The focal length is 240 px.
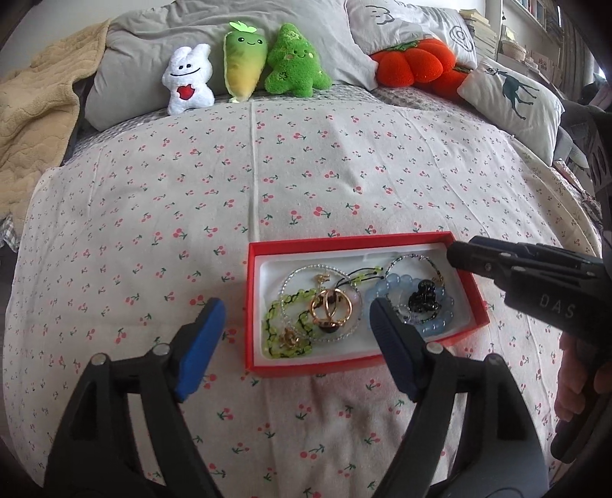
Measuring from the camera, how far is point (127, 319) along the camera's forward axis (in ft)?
0.567

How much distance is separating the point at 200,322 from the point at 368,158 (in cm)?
31.0

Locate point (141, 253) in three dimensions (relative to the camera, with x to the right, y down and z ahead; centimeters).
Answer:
(-17.1, 1.4, 22.0)

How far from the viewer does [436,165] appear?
0.327m

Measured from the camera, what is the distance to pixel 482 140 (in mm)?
348

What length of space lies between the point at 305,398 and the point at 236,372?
0.187 ft

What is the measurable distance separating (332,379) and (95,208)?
39.8 cm

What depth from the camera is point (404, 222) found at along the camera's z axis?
9.53 inches

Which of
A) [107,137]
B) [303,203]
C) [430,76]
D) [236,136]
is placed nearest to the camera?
[303,203]

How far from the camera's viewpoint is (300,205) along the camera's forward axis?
0.834 feet

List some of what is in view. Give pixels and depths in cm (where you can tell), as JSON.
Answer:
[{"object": "orange pumpkin cushion", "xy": [415, 63], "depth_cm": 49.5}, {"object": "red jewelry box", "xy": [346, 240], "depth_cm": 17.7}, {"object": "deer pillow", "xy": [513, 104]}, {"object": "green bead necklace", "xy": [276, 332]}, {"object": "pale blue bead bracelet", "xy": [396, 288]}, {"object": "beige blanket", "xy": [34, 115]}]

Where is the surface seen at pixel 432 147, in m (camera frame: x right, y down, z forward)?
(0.238, -0.162, 0.338)

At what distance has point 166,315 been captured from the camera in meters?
0.178

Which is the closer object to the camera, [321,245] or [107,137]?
[321,245]

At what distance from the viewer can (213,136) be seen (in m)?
0.319

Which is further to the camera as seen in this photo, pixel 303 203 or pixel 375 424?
pixel 303 203

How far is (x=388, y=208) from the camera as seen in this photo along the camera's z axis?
0.828 ft

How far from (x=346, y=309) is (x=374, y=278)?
0.034 metres
